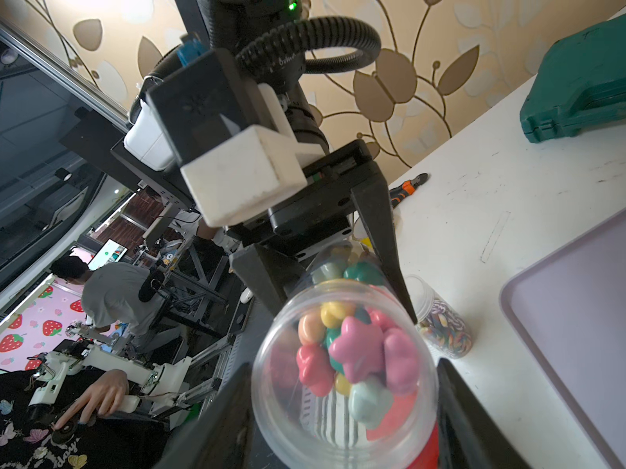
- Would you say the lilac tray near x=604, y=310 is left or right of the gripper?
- The lilac tray near x=604, y=310? right.
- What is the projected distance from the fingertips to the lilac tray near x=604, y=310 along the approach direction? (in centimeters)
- 14.4 centimeters along the approach axis.
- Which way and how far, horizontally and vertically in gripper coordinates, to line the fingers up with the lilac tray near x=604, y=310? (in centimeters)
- Move the gripper 27.1 centimeters right and 10.0 centimeters down.
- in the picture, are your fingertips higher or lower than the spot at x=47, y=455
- In the picture, the fingertips appear higher than the spot at x=47, y=455.
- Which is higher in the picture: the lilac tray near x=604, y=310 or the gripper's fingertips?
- In the picture, the lilac tray near x=604, y=310 appears higher than the gripper's fingertips.
